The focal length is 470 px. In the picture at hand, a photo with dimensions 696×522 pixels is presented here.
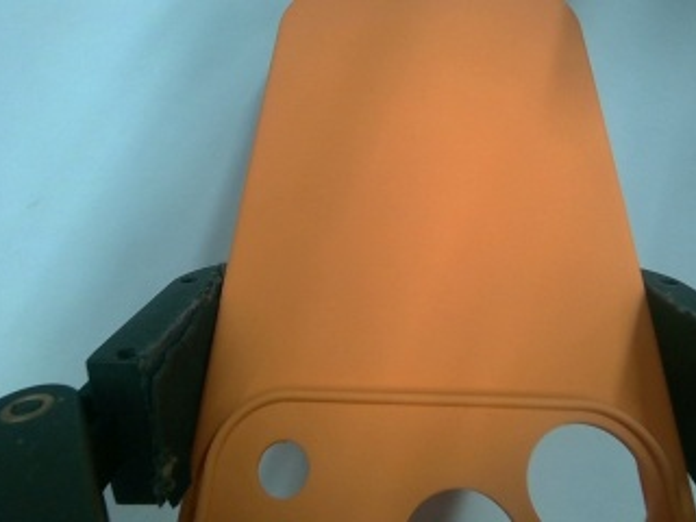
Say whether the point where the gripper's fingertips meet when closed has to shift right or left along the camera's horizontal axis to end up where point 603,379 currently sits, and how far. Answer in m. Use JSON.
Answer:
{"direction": "right", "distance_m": 0.021}

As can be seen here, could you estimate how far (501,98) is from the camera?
0.090m

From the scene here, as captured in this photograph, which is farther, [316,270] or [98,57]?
[98,57]

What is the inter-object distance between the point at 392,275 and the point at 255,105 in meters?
0.113

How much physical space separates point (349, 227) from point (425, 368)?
0.027 metres

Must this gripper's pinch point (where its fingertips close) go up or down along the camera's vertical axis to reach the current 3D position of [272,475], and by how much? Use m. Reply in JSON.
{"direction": "down", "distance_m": 0.045}

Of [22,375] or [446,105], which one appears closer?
[446,105]

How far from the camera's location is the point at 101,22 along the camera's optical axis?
6.99 inches

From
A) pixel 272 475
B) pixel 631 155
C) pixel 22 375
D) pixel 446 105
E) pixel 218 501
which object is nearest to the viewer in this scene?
pixel 218 501

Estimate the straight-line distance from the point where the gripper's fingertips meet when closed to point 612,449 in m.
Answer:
0.076

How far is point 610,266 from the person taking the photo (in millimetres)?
74

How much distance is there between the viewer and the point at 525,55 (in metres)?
0.095

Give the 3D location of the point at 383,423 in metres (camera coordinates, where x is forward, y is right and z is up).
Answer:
(0.065, 0.005, -0.022)

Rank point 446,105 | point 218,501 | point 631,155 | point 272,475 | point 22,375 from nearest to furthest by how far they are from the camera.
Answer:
point 218,501 → point 446,105 → point 272,475 → point 22,375 → point 631,155

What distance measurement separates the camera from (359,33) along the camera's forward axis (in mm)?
101

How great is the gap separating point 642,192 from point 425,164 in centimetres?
11.3

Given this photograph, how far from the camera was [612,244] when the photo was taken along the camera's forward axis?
2.96 inches

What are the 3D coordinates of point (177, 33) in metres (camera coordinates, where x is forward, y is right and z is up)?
(0.176, -0.062, 0.083)

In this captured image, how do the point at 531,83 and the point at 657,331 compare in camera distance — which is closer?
the point at 657,331

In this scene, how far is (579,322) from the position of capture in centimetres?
7.0

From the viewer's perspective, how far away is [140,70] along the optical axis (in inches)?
6.72

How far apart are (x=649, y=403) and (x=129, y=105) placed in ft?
0.563

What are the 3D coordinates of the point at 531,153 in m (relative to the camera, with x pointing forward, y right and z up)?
(0.084, 0.034, 0.020)

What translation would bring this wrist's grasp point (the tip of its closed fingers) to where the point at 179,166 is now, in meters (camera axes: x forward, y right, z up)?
(0.045, -0.072, 0.039)

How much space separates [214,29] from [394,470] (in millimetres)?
170

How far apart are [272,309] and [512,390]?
3.8cm

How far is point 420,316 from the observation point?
0.072 meters
